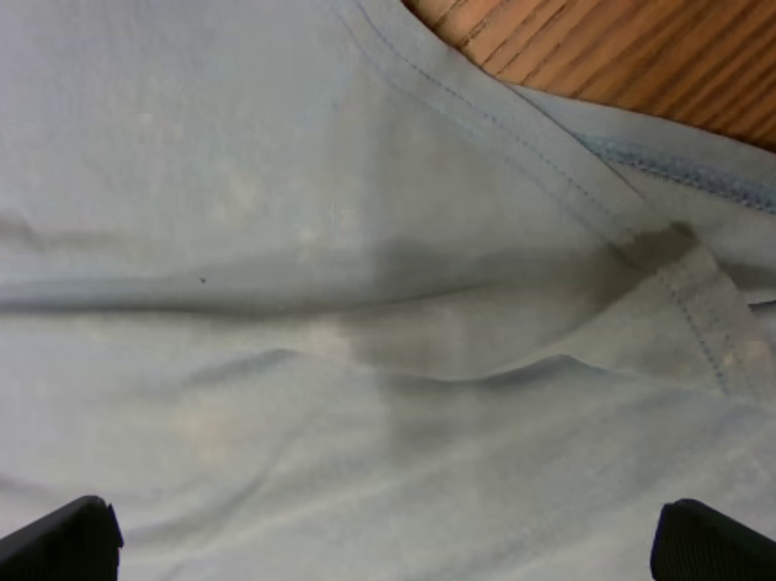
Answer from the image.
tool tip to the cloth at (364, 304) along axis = 10.7 cm
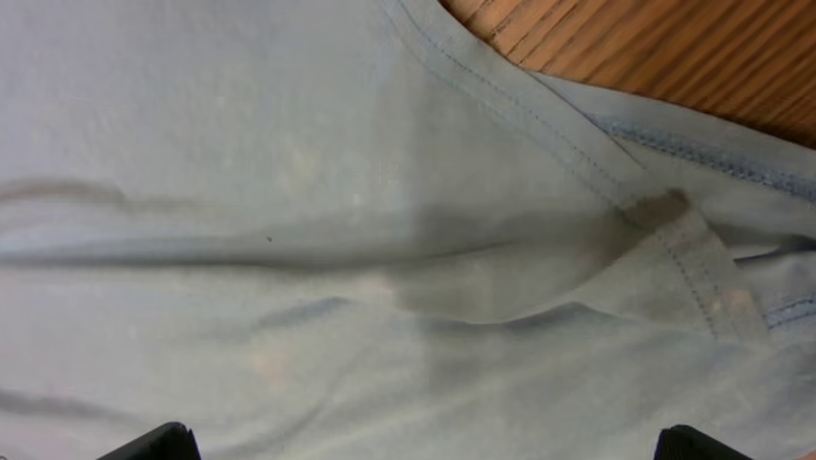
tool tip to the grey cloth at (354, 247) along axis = 11.2 cm
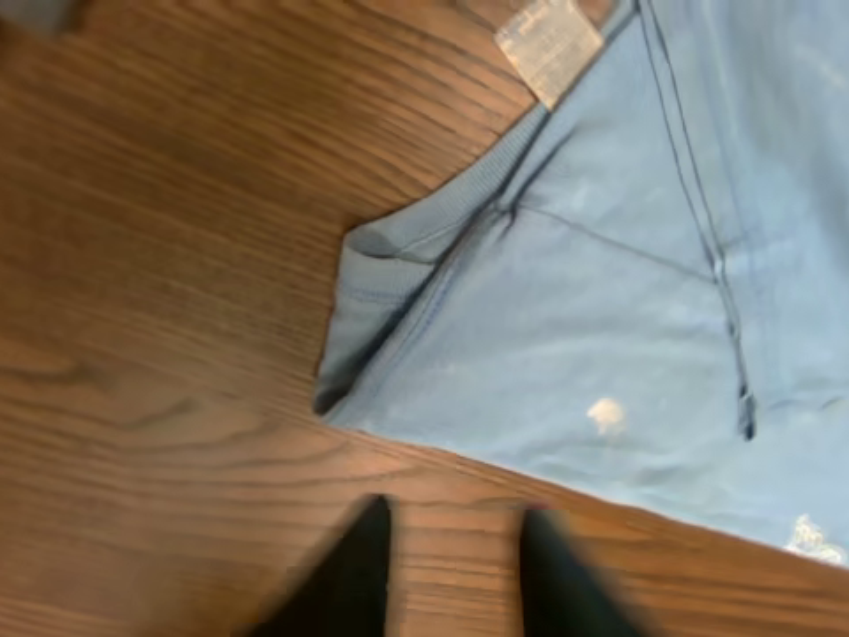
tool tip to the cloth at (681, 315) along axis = 12.8 cm
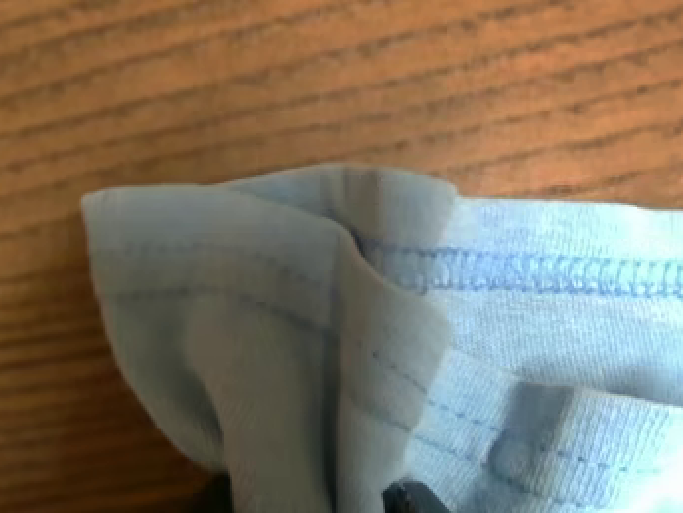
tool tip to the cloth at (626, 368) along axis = 1.3 cm
